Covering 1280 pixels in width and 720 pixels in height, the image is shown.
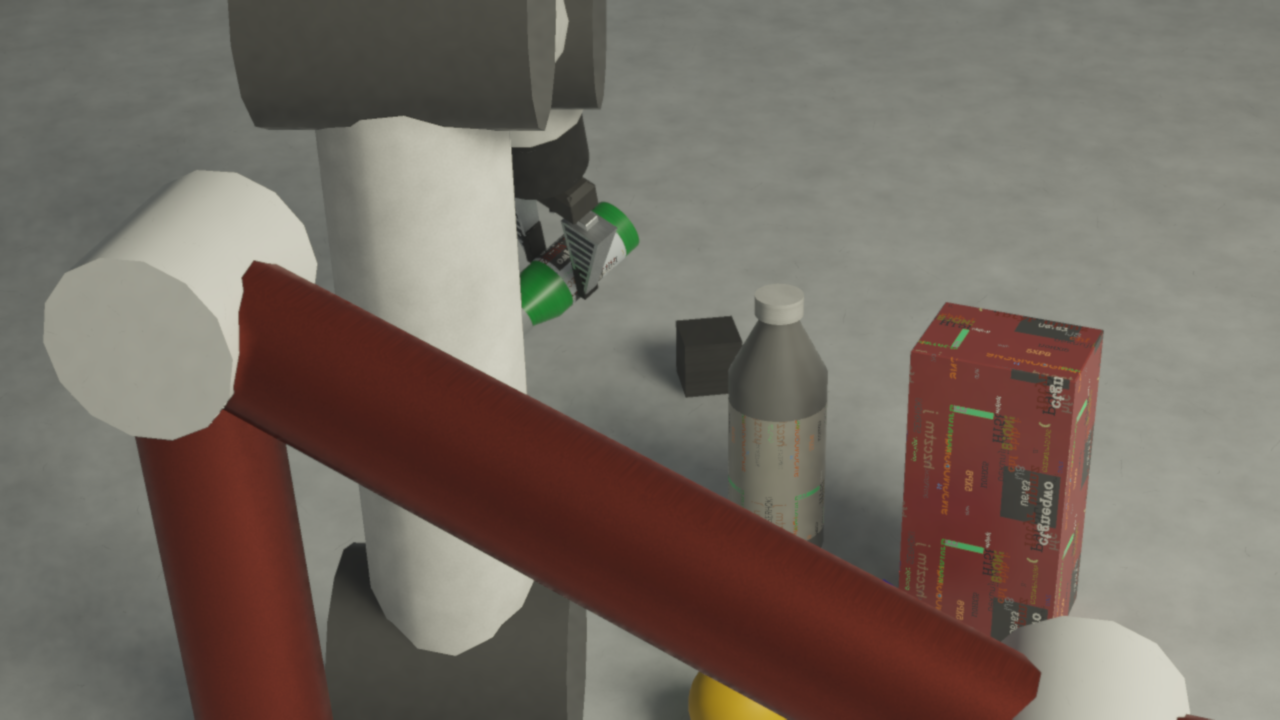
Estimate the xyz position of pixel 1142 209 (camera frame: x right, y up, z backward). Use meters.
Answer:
(0.440, 0.132, -1.741)

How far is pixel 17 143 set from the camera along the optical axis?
1.929m

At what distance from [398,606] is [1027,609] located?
41.3 centimetres

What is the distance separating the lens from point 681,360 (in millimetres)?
1467

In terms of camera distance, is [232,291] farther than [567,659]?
No

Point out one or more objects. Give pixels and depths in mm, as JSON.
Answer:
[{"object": "bottle", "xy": [779, 418], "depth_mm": 1217}, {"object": "cube", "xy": [706, 354], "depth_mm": 1448}]

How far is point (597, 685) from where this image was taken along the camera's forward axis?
1164mm

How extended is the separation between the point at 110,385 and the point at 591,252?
0.827m

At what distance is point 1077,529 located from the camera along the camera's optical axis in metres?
1.186

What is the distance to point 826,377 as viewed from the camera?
4.032 ft

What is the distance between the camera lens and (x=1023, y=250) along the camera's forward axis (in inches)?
65.83

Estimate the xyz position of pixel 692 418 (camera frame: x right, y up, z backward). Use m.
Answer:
(0.038, -0.042, -1.436)

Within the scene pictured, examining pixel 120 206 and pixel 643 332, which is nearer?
pixel 643 332

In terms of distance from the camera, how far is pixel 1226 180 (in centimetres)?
179.2

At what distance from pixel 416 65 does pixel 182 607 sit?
0.249 metres

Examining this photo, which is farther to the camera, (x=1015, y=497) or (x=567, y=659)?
(x=1015, y=497)

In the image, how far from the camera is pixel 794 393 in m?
1.211

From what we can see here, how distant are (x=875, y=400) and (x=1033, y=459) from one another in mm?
337
